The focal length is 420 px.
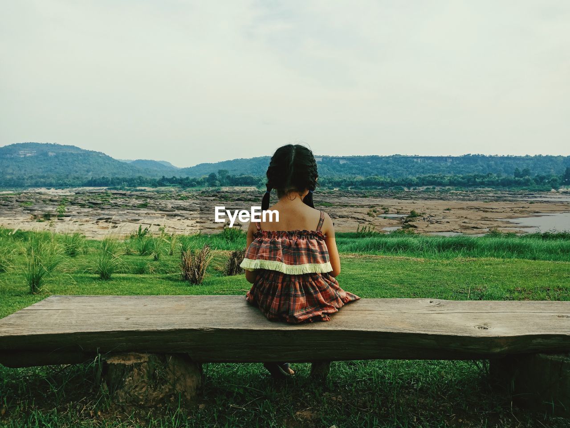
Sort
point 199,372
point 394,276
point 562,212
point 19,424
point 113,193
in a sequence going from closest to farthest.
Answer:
point 19,424
point 199,372
point 394,276
point 562,212
point 113,193

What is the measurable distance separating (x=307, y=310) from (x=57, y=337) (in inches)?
58.2

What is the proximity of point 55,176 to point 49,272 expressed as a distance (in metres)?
74.6

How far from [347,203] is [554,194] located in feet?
81.0

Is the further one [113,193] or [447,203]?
[113,193]

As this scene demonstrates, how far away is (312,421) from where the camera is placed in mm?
2486

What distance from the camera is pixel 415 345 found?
2.44m

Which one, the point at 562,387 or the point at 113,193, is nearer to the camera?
the point at 562,387

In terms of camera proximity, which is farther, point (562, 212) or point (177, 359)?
point (562, 212)

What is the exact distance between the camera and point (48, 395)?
269cm

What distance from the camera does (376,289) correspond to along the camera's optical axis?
19.9ft

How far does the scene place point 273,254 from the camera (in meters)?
2.62

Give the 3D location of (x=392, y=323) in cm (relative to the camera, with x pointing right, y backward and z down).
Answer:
(64, -253, 65)

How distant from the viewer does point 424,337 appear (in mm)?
2400

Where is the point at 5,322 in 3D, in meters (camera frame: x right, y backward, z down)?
(-1.75, -2.66, 0.68)

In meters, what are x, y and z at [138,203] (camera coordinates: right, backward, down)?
(-11.83, -34.16, -0.88)

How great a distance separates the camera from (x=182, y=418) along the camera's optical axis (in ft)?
8.13

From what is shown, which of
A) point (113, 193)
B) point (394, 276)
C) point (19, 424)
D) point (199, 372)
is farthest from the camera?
point (113, 193)

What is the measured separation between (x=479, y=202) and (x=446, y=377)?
38374 millimetres

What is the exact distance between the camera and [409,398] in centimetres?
272

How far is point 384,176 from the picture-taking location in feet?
217

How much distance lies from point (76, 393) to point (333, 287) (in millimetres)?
1774

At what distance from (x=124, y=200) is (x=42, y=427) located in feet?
120
